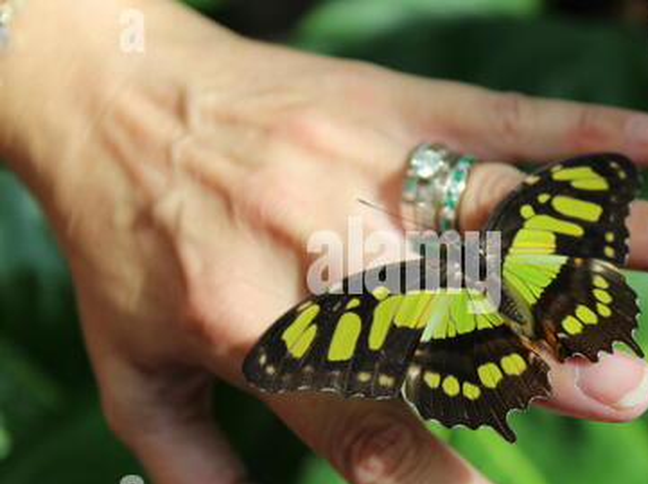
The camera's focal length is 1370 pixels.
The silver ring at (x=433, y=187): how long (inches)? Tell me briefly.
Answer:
Taking its longest dimension, the silver ring at (x=433, y=187) measures about 0.8 in.
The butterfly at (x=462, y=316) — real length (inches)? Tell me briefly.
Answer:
In real life, the butterfly at (x=462, y=316) is about 3.2 in long.
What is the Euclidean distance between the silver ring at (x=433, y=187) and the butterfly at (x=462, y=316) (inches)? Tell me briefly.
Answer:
The Euclidean distance from the silver ring at (x=433, y=187) to the butterfly at (x=462, y=316) measures 1.5 in.
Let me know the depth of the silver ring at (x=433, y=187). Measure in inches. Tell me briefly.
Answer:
The silver ring at (x=433, y=187) sits 12.3 in from the camera.
